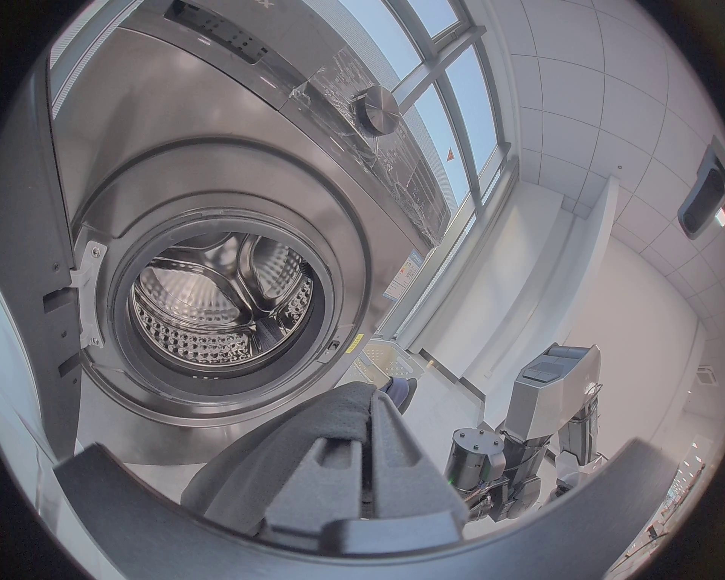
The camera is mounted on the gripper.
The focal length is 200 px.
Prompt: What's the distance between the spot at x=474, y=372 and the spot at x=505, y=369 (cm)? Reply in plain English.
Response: Roughly 40cm in a straight line.

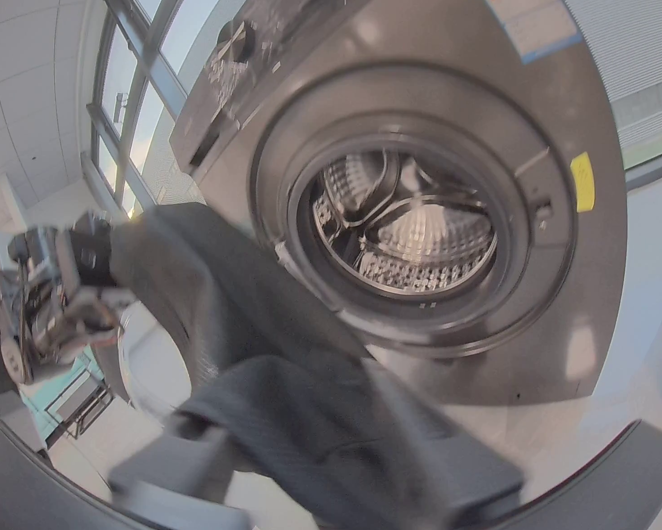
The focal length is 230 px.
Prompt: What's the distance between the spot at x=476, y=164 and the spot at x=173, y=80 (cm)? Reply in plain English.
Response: Roughly 188cm in a straight line.

